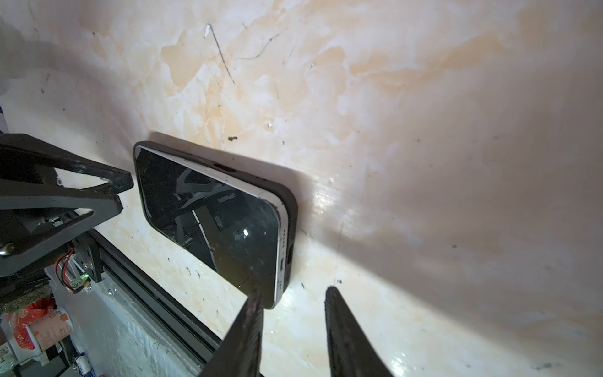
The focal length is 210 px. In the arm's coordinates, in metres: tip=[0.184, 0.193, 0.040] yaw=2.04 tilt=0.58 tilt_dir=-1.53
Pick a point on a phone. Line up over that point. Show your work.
Phone: pixel (227, 214)
Spot straight below the gripper: (318, 260)
Gap right in the image ≈ -0.052 m
Gap up in the image ≈ 0.022 m
Image right, in the arm's axes = (cos(yaw), sin(yaw)) = (cos(2.04), sin(2.04)) = (-0.452, 0.892)
Image up, in the arm's axes = (-sin(yaw), cos(yaw)) = (-0.892, -0.452)
Move = gap right × image right + gap up × image up = -0.052 × (-0.452, 0.892) + 0.022 × (-0.892, -0.452) = (0.004, -0.056) m
New position = tip + move = (0.184, 0.193) + (0.004, -0.056) = (0.188, 0.137) m
Distance to move = √(0.004² + (-0.056)²) = 0.056 m
Lined up before the move (within 0.02 m)? 0.056 ≥ 0.02, so no
